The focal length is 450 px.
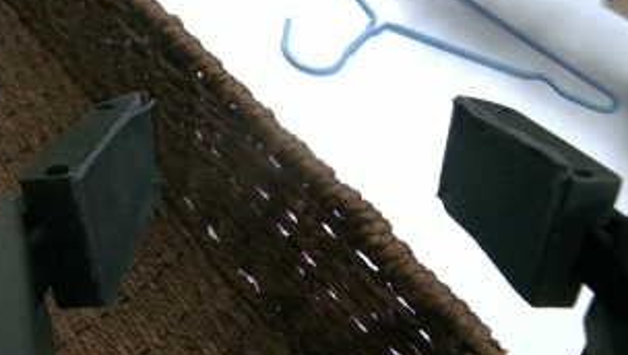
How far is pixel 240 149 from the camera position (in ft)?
0.519

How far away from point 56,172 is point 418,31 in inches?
14.24

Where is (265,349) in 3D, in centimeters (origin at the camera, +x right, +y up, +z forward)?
(-2.4, -8.4, 21.8)

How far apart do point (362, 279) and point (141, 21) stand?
0.122 meters

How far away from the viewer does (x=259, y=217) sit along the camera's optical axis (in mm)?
177

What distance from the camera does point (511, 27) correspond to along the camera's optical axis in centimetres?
43.4

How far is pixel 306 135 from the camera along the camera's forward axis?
298 millimetres

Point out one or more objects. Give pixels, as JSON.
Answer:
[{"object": "hanger", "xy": [374, 25]}]

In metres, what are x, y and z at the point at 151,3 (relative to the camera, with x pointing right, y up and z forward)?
(-0.059, 0.063, 0.156)

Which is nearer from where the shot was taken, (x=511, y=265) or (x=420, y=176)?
(x=511, y=265)

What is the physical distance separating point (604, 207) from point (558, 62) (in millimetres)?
397

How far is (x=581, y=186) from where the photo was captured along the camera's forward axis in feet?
0.263

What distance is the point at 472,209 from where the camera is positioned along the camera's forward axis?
4.23 inches

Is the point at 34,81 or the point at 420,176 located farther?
the point at 420,176

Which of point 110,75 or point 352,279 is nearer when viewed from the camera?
point 352,279

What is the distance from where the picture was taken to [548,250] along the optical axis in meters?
0.086

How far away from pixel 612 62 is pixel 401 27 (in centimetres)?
21.8

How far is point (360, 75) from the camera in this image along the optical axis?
1.124 ft
